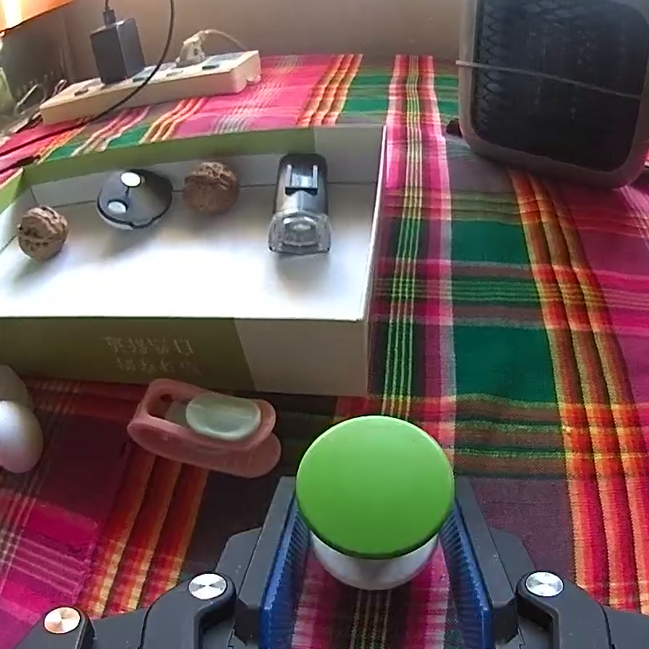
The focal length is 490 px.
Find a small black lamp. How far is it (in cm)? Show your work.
Pixel: (303, 201)
Opposite edges: (276, 204), (328, 204)
Apparent size = 328 − 276 = 52 px
Physical size ≈ 2.2 cm
Distance from the camera = focal length × physical size / apparent size = 490 × 2.2 / 52 = 20.7 cm
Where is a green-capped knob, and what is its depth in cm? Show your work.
Pixel: (373, 496)
Opposite edges: (298, 467), (440, 531)
Apparent size = √((440 − 298)² + (531 − 467)²) = 156 px
Physical size ≈ 3.2 cm
Distance from the camera = focal length × physical size / apparent size = 490 × 3.2 / 156 = 10.1 cm
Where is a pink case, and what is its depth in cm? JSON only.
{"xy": [205, 428], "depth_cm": 13.1}
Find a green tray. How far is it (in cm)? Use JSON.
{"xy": [149, 356], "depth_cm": 15.3}
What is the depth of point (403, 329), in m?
0.184
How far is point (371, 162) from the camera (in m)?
0.242
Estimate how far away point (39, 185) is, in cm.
25.5
